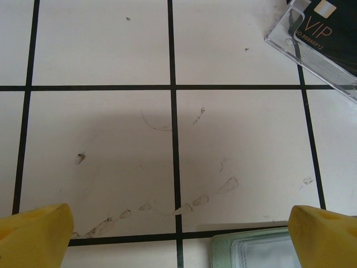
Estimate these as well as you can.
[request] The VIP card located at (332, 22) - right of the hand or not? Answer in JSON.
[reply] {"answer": true}
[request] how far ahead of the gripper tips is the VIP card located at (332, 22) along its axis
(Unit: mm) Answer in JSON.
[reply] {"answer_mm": 103}
